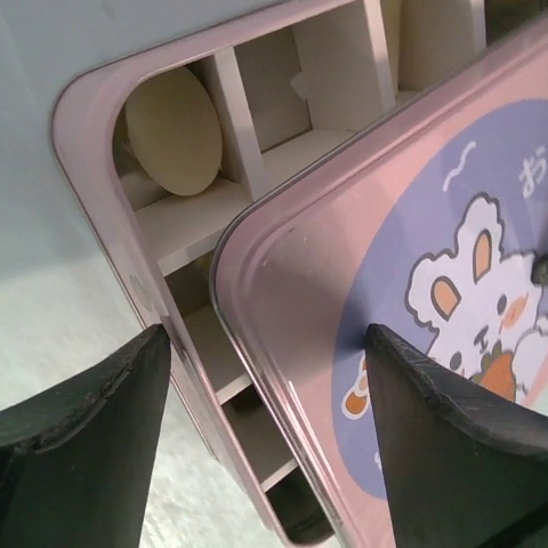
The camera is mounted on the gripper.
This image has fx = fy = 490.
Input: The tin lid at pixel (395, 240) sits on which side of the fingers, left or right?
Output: Right.
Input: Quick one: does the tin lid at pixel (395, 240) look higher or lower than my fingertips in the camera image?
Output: Higher.
